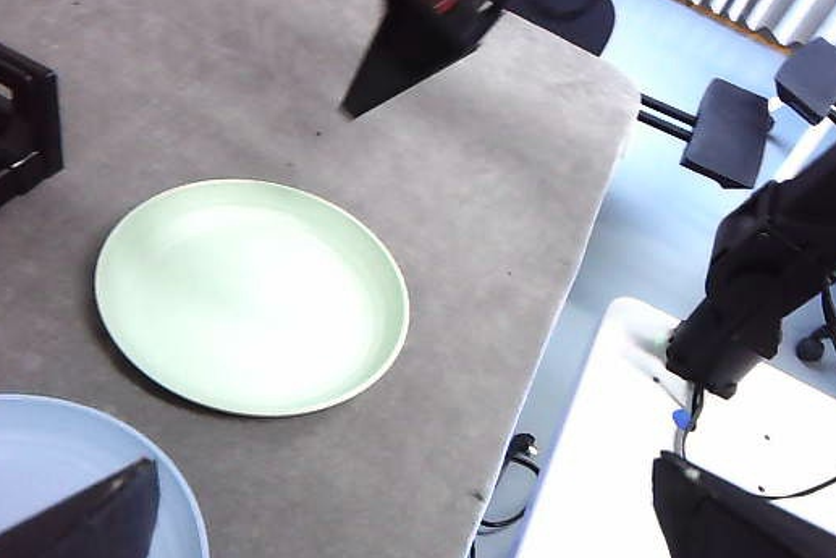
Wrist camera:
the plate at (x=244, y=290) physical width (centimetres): 20
